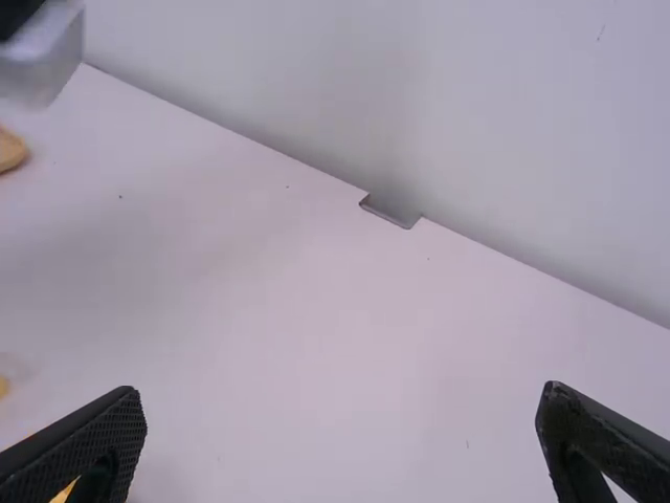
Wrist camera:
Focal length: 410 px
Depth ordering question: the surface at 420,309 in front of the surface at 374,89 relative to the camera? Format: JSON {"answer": true}
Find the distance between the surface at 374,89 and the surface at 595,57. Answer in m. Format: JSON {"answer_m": 0.199}
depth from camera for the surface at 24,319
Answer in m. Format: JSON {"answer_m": 0.310}
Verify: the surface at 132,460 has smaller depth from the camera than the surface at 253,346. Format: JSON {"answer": true}
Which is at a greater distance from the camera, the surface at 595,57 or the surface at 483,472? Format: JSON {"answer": "surface at 595,57"}
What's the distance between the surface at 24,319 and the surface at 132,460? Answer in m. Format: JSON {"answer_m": 0.291}
